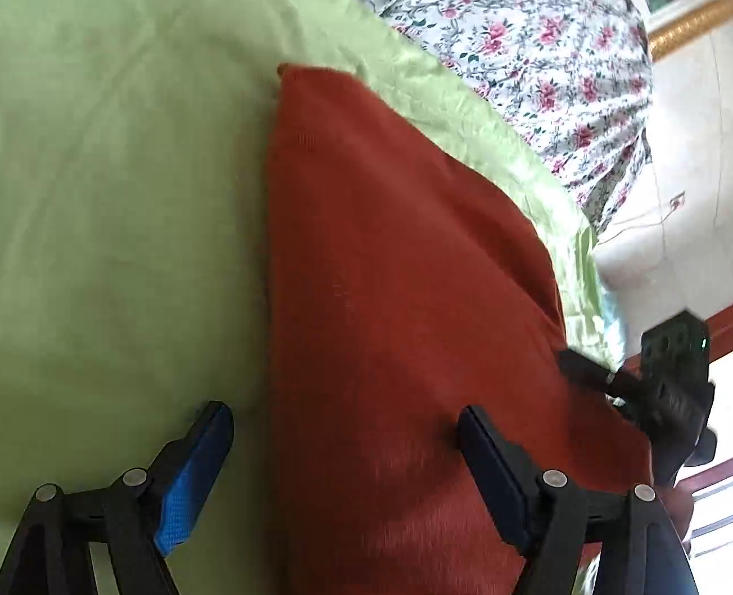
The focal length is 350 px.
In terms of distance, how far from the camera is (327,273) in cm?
12.3

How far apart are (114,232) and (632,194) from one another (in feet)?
3.019

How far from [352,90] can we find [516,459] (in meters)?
0.198

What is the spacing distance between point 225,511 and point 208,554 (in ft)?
0.062

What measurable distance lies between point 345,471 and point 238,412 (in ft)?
0.155

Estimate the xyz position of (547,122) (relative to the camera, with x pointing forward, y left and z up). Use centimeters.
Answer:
(47.5, -30.7, 29.7)

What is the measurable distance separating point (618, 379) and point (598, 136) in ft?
1.859

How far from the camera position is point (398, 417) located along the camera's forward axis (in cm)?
11.1

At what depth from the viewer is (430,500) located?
10.3 centimetres

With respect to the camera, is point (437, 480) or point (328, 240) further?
point (328, 240)

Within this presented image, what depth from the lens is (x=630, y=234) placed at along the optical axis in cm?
110.6

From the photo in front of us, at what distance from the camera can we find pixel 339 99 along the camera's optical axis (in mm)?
171

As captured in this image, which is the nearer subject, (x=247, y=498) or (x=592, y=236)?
(x=247, y=498)

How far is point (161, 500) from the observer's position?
0.194ft

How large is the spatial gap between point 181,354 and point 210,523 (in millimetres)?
63

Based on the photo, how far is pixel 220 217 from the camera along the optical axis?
13.8 centimetres

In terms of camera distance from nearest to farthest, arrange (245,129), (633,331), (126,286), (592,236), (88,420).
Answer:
1. (88,420)
2. (126,286)
3. (245,129)
4. (592,236)
5. (633,331)

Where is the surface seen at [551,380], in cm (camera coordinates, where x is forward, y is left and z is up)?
(18.3, -11.1, -4.8)

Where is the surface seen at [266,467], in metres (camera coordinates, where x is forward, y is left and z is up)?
(0.117, 0.037, -0.064)

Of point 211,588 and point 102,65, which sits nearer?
point 211,588

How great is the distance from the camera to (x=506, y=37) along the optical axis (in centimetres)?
34.2

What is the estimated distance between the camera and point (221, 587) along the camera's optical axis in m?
0.083

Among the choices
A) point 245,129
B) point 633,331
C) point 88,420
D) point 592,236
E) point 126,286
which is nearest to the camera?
point 88,420
